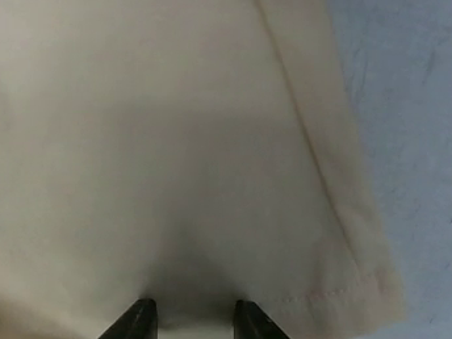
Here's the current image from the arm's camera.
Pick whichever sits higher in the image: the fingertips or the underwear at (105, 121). the underwear at (105, 121)
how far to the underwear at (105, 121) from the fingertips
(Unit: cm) 5.8
